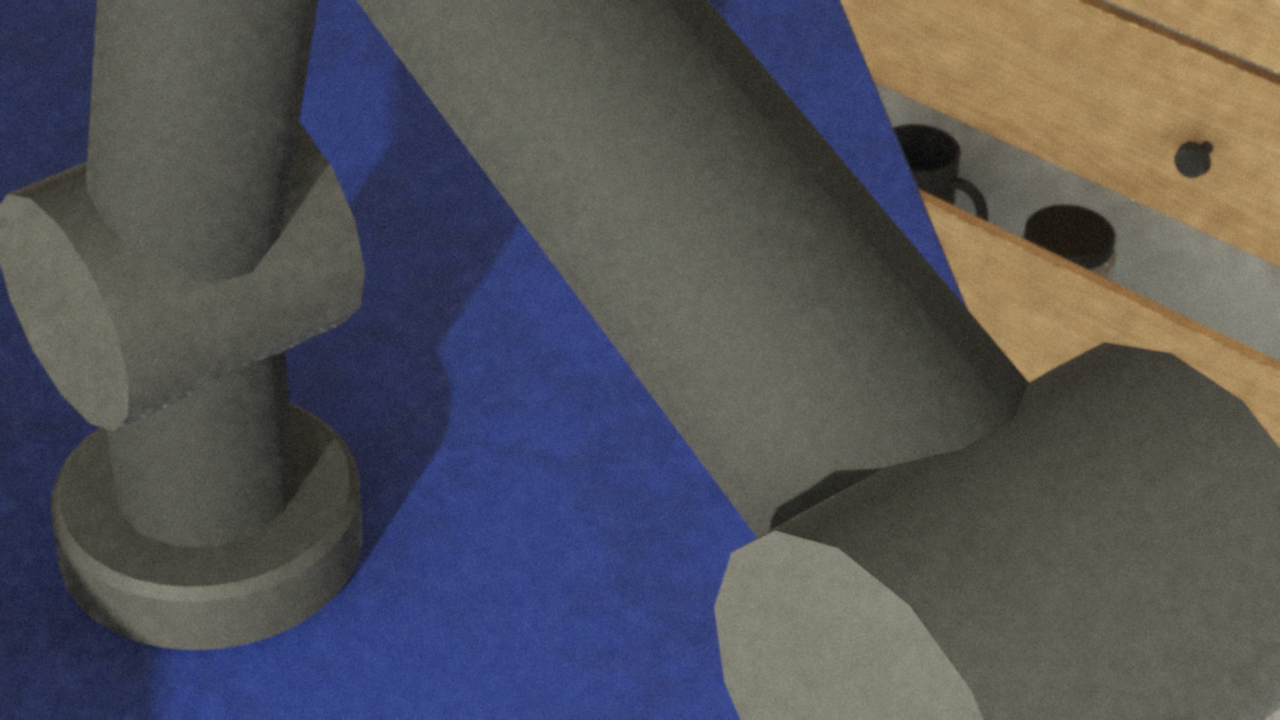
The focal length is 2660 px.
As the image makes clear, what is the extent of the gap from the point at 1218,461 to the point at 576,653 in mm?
509

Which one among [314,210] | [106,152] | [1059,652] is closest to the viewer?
[1059,652]

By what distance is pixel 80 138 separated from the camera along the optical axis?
1308 mm

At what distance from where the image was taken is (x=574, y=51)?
2.113ft

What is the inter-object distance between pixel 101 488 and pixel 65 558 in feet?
0.109

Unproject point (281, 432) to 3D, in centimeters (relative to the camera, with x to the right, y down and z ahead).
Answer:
(-14.0, 2.8, 103.9)

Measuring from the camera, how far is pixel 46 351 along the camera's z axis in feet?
3.283

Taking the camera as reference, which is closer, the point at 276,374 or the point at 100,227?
the point at 100,227

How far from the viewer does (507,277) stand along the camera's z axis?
1233 millimetres

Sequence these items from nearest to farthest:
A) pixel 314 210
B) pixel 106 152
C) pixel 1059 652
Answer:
1. pixel 1059 652
2. pixel 106 152
3. pixel 314 210

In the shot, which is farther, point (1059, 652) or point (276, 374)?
point (276, 374)

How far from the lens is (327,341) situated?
1.195 meters

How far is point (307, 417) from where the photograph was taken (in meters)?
1.103

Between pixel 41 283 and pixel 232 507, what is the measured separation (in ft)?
0.397

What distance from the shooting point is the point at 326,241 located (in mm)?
979

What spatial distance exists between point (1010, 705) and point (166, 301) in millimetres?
484

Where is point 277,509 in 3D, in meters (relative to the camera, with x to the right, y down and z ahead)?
(-0.144, 0.059, 1.055)

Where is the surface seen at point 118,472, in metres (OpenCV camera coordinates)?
(-0.204, 0.044, 1.039)

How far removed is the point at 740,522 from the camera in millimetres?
1112

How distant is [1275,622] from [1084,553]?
0.053 metres

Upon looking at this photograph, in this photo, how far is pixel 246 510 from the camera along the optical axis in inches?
40.94

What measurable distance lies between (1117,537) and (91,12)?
0.946m

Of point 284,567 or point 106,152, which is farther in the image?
point 284,567
